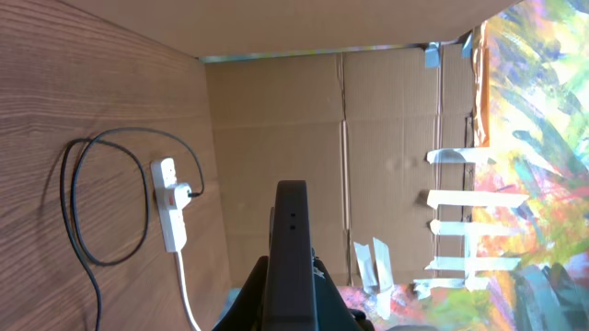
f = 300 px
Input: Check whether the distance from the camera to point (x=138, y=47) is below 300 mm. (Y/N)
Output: N
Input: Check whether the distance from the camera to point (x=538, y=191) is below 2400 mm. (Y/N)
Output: Y
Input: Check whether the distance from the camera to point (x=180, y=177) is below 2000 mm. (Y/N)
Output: Y
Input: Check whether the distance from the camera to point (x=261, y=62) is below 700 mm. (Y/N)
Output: N
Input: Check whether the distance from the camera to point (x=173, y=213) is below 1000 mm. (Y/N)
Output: Y
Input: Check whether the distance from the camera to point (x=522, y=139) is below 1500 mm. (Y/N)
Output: Y
